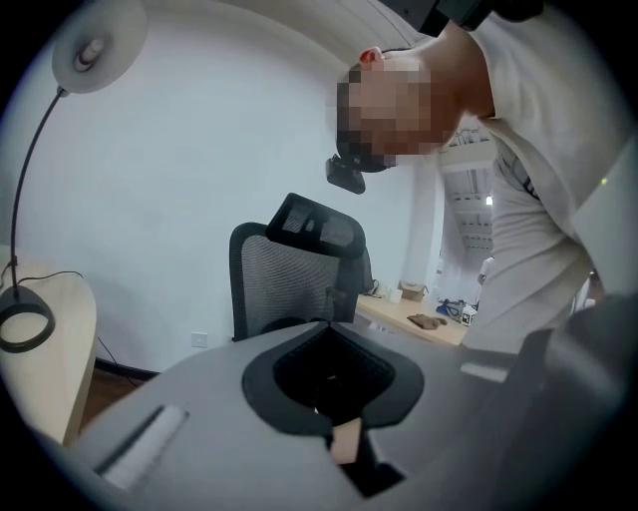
The camera sees the surface at column 264, row 242 at a depth of 17.1 inches.
Measured point to point, the surface at column 433, row 320 and the surface at column 315, row 224 are 26.1 inches apart.
Seen from the camera, of the surface at column 433, row 320 and the surface at column 251, row 312 the further one is the surface at column 433, row 320.
The distance from the camera to the surface at column 315, row 224 comes out to 19.0 inches.
Straight-line distance, the surface at column 332, row 233 to the surface at column 329, row 281: 7.0 inches.
The segment joining the surface at column 297, row 292 and the surface at column 264, row 242 has a length of 7.8 inches.
